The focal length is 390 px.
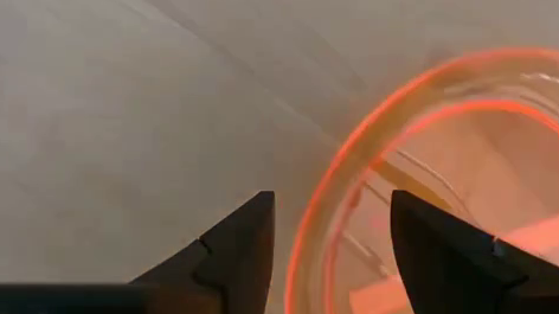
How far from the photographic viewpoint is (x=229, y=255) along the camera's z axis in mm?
69

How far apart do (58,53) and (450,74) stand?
11.8cm

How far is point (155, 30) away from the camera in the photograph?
0.343 ft

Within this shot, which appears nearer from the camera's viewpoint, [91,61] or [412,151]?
[91,61]

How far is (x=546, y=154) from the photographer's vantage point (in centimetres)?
13.8

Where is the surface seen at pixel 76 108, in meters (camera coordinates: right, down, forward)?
(-0.054, -0.013, 0.104)

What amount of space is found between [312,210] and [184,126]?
0.155 ft

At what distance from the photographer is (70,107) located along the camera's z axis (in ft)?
0.339

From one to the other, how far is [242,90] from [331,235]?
0.054m

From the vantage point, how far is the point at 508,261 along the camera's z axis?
0.211 feet

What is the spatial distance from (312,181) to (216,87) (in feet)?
0.136

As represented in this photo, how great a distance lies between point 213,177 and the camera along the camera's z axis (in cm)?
11.4

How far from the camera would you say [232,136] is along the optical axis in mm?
114

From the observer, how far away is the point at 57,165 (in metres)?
0.105

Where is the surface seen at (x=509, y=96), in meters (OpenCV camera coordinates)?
(0.081, -0.021, 0.130)

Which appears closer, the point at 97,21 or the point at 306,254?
the point at 97,21

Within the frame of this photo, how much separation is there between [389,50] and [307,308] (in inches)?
3.47

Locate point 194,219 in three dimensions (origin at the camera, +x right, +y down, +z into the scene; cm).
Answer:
(-2.5, 1.8, 11.5)

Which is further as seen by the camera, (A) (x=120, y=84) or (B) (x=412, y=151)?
(B) (x=412, y=151)

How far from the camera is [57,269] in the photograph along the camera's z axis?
0.109 metres

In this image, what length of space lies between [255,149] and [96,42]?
5.2 cm
